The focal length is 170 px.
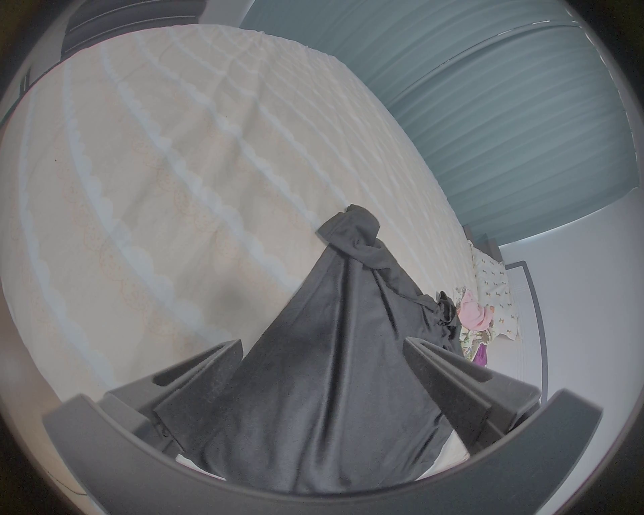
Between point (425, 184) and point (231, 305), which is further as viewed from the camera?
point (425, 184)

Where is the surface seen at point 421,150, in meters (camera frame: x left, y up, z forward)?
(-0.806, 0.862, 1.140)

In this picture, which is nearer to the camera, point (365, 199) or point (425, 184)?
point (365, 199)

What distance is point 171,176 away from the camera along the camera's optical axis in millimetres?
114

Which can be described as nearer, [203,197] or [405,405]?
[203,197]

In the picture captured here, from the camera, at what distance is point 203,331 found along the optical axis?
0.107 m

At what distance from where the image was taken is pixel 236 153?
159 millimetres

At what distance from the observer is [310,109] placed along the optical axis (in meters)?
0.272

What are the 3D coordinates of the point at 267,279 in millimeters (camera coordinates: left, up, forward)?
(47, -20, 149)

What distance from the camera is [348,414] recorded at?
0.152 meters

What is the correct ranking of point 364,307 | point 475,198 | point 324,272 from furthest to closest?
point 475,198 > point 364,307 > point 324,272

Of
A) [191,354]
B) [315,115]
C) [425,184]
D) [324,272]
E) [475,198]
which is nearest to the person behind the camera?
[191,354]

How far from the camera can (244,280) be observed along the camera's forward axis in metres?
0.136

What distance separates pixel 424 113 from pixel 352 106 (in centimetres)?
103.6

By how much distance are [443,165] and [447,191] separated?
0.243m

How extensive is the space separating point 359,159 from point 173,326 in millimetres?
384

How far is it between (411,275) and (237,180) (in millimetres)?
329

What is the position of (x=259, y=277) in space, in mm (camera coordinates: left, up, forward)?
(54, -17, 146)

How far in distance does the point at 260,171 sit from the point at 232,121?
0.082 meters

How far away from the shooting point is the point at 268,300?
145 mm

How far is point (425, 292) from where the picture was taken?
0.344 meters

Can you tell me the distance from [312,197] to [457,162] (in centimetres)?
154.1

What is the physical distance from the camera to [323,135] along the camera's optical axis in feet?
0.880
